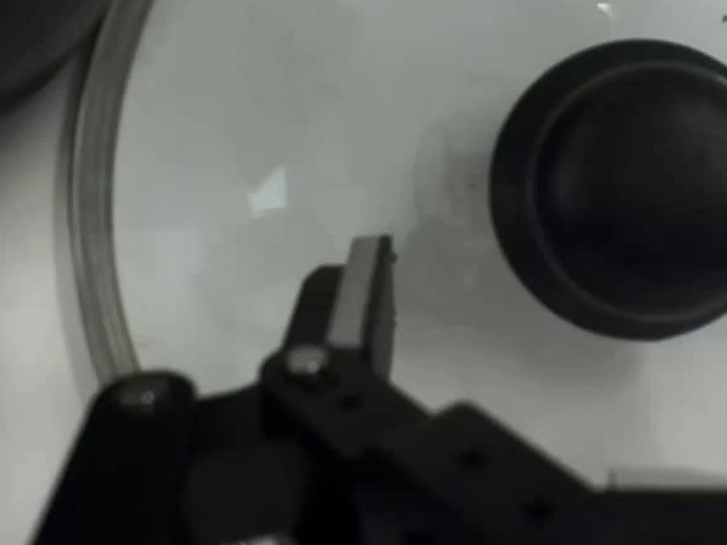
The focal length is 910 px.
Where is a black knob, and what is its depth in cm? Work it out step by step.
Pixel: (639, 156)
Opposite edges: (640, 40), (640, 339)
Size in the image = 339 - 40 = 299 px
Real size ≈ 5.5 cm
Depth = focal length * real size / size in the image = 910 * 5.5 / 299 = 16.7 cm
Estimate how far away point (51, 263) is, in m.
0.217
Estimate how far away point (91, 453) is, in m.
0.098
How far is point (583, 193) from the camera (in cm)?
16.1
